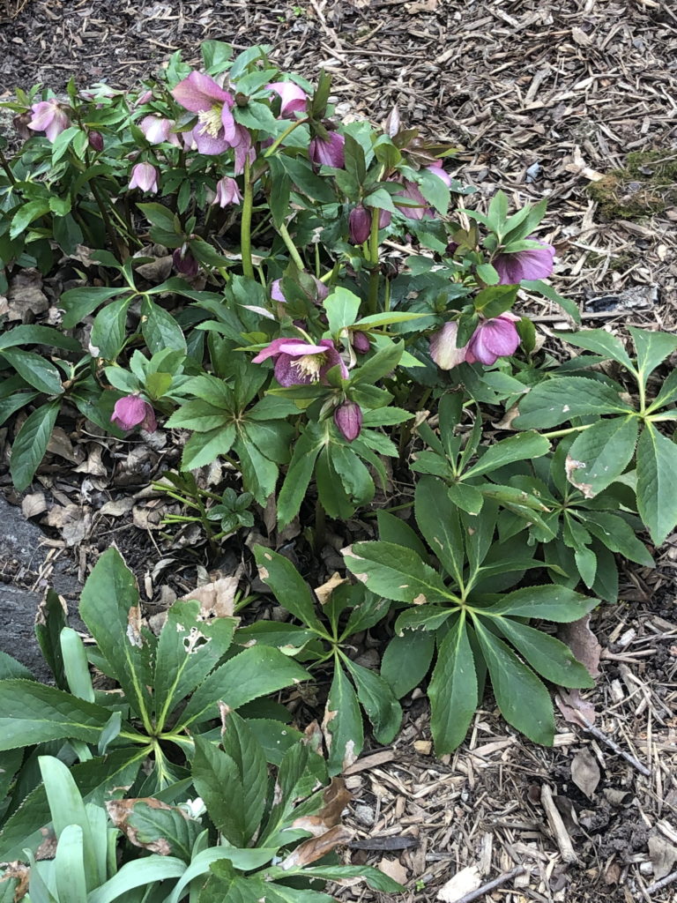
[request] depth from camera for the green flower stem at (247, 224)
[reply] Depth: 956 mm.
[request] depth from camera for the pink hellebore flower at (301, 361)
[reply] Depth: 795 mm.
[request] depth from camera for the green palmate leaf at (119, 628)
[reply] Depth: 860 mm.
